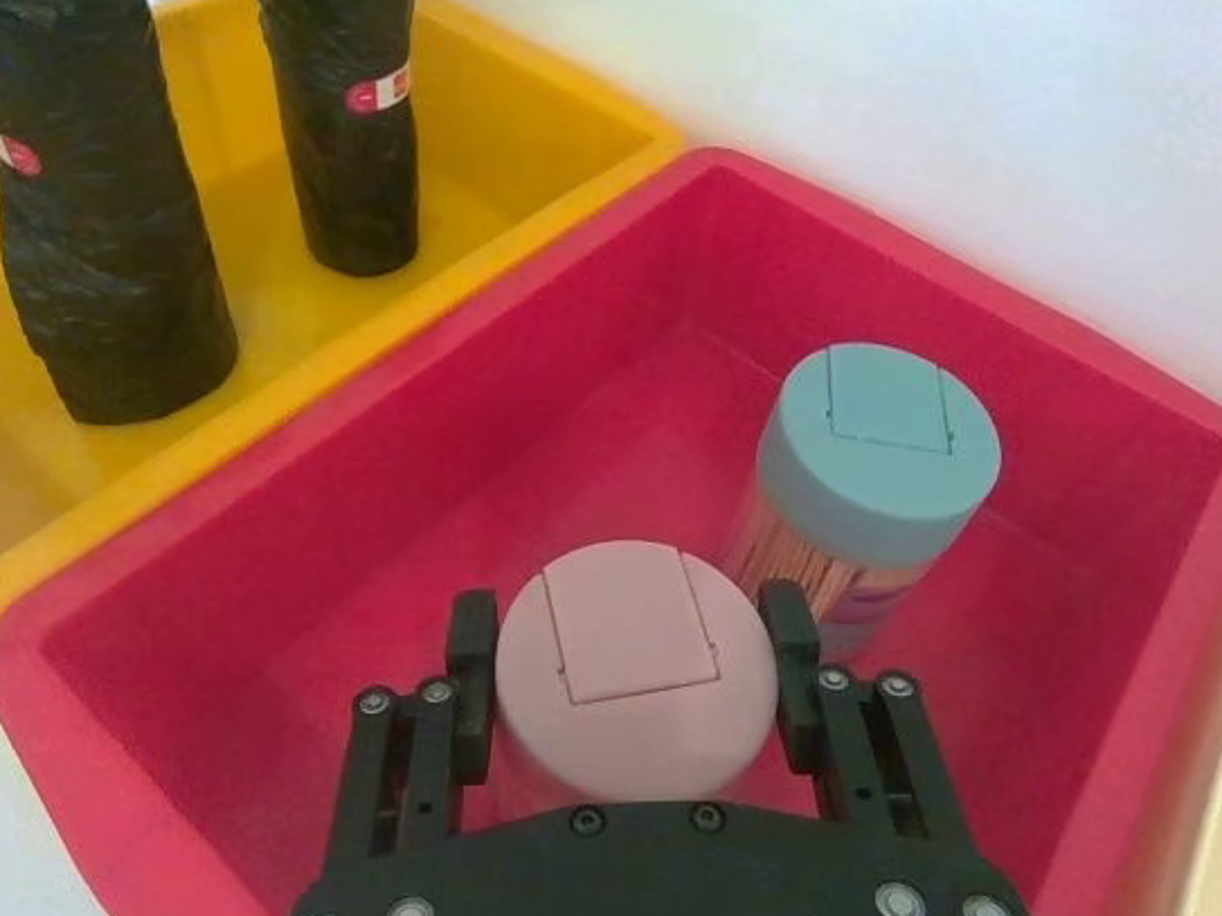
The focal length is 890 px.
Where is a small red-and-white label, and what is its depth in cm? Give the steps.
Pixel: (370, 97)
Opposite edges: (346, 106), (409, 82)
Apparent size = sqrt((409 - 346)^2 + (106 - 82)^2) = 67 px
True size ≈ 2.1 cm
Depth = focal length * true size / apparent size = 890 * 2.1 / 67 = 27.9 cm
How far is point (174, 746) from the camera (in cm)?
20.4
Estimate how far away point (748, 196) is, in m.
0.27
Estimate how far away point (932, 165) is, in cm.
26.4
